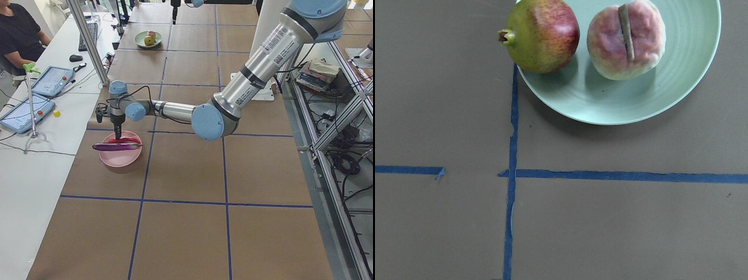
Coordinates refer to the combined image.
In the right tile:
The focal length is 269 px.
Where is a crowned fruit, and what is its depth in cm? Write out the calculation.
Pixel: (544, 35)
Opposite edges: (498, 37), (579, 37)
Size in the image = 579 - 498 = 81 px
Actual size ≈ 8.1 cm
Distance from the camera = focal length × actual size / size in the image = 269 × 8.1 / 81 = 26.9 cm
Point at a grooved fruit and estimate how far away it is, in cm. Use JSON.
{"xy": [626, 38], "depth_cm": 25.1}
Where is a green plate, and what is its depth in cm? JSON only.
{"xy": [637, 99], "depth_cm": 30.5}
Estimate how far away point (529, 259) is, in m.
0.318
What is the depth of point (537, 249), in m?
0.318
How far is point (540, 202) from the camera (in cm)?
32.2
